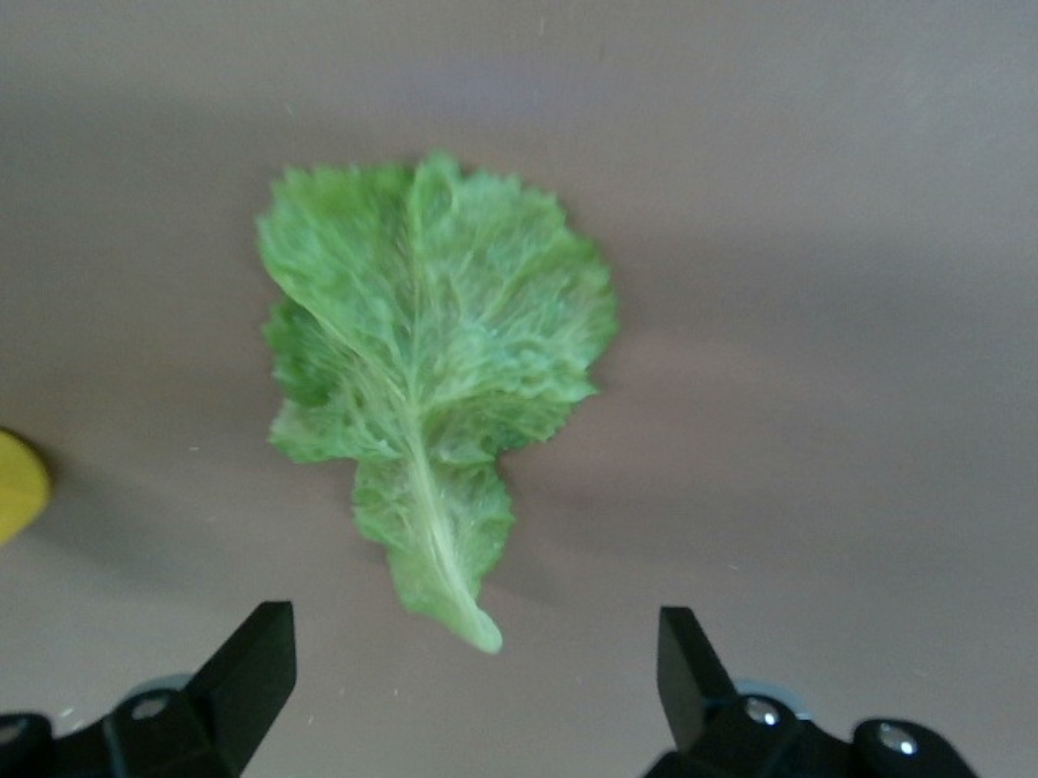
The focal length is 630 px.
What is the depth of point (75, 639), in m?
0.289
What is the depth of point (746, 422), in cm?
22.9
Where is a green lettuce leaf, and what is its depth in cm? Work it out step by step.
Position in the image: (430, 371)
Edge pixels: (265, 328), (553, 434)
Size in the image = √((553 - 265)² + (434 - 328)²) = 307 px
Real size ≈ 10.7 cm
Distance = focal length × real size / size in the image = 630 × 10.7 / 307 = 22.0 cm
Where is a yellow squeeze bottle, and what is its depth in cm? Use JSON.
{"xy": [18, 483], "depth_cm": 23.5}
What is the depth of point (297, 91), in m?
0.188
